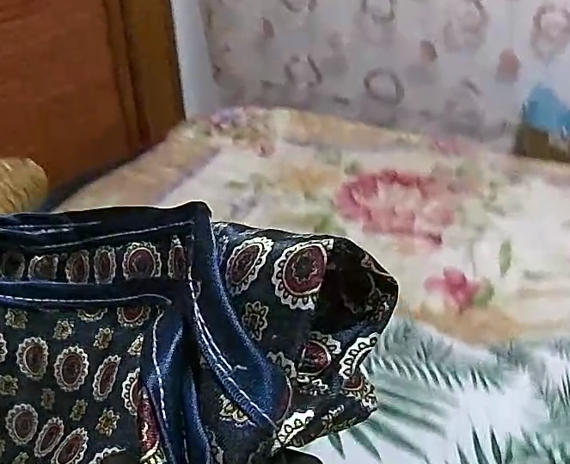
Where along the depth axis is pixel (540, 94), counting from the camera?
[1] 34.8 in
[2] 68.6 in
[2] 68.6 in
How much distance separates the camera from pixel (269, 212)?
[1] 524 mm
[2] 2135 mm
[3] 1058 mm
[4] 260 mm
[3] 1058 mm
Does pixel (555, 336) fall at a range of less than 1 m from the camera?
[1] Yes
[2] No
[1] Yes
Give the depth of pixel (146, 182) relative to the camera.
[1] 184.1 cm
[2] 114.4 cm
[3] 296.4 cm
[2] 114.4 cm
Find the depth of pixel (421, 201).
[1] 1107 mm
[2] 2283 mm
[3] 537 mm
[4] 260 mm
[1] 1107 mm
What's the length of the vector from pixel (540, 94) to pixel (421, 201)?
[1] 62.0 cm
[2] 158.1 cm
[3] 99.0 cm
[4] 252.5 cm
[3] 99.0 cm
